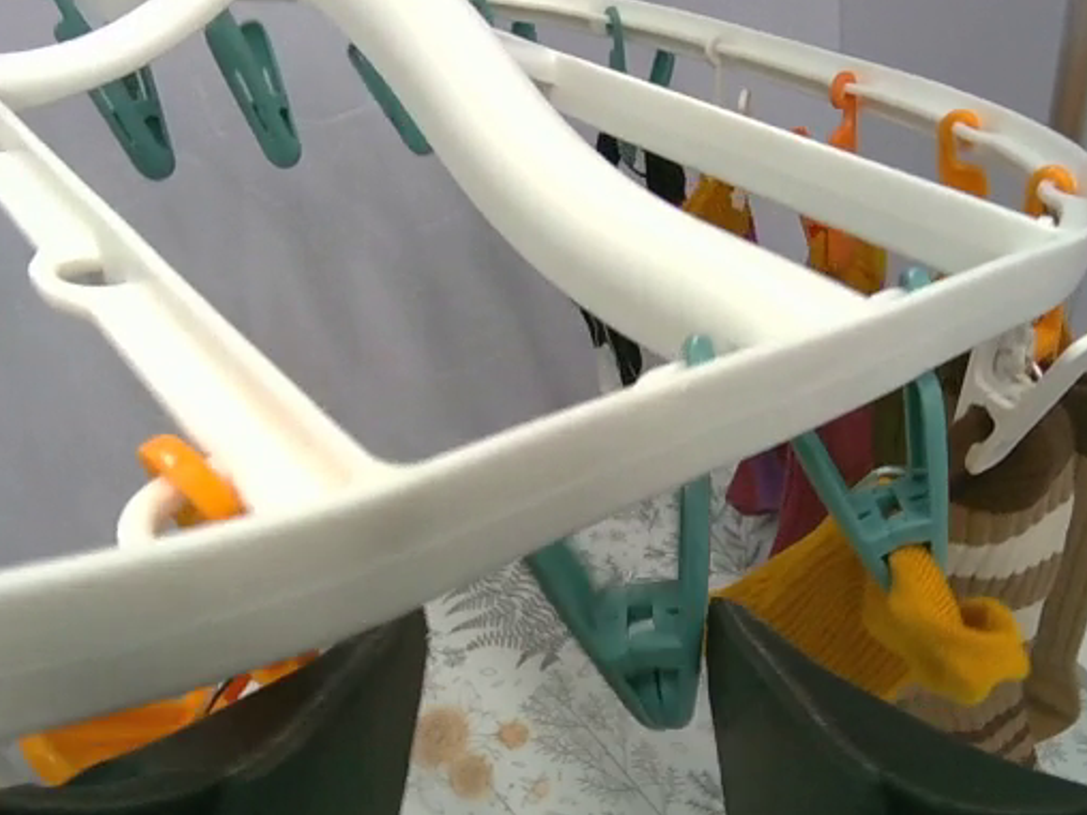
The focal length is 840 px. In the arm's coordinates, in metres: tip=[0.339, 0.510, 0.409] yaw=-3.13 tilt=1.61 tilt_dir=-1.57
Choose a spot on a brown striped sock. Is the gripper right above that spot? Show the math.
Brown striped sock: pixel (1011, 512)
Where the gripper would land: below the image
Error right in the image ≈ 0.110 m
Error up in the image ≈ 0.078 m
Image right, in the arm's axes = (cos(yaw), sin(yaw)) = (cos(-3.13), sin(-3.13)) = (-1.000, -0.012)
Image up, in the arm's axes = (-sin(yaw), cos(yaw)) = (0.012, -1.000)
Move = error right × image right + error up × image up = 0.110 × (-1.000, -0.012) + 0.078 × (0.012, -1.000) = (-0.109, -0.079) m
New position = tip + move = (0.339, 0.510) + (-0.109, -0.079) = (0.230, 0.431) m
Distance to move = √((-0.109)² + (-0.079)²) = 0.135 m
Lined up (within 0.02 m)? 0.135 ≥ 0.02, so no
